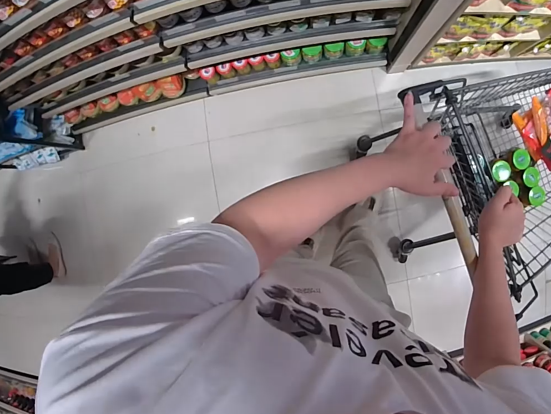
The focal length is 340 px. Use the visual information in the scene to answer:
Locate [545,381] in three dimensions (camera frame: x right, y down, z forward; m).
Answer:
(0.332, 0.242, 0.298)

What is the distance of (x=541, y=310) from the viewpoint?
1.311 meters

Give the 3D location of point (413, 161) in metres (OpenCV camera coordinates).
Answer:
(0.208, -0.069, 0.488)

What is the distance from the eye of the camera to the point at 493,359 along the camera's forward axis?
386 millimetres

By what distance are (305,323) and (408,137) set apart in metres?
0.364

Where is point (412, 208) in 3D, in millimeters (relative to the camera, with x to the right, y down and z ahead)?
(573, 9, 1356)

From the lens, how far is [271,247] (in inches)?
15.81

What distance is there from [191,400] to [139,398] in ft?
0.097

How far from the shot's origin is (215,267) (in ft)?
0.938

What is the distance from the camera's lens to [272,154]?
1.484 metres

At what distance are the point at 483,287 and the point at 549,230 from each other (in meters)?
0.449

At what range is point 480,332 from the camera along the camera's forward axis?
1.404 feet

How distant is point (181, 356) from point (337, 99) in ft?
4.602

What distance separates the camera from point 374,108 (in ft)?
4.705

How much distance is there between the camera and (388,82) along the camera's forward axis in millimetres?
1411

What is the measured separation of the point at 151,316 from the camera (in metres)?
0.199
